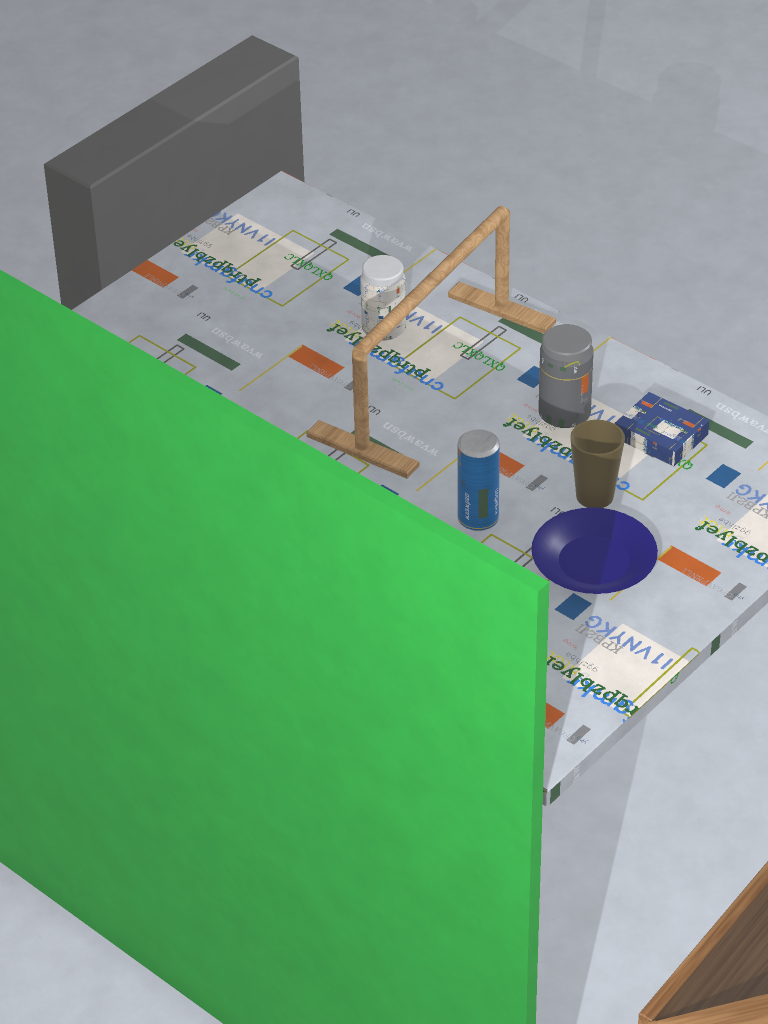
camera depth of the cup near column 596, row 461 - 346cm
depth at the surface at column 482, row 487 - 345cm
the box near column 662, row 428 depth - 360cm
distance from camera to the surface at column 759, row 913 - 258cm
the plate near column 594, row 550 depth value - 347cm
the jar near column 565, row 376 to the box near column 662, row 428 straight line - 15cm
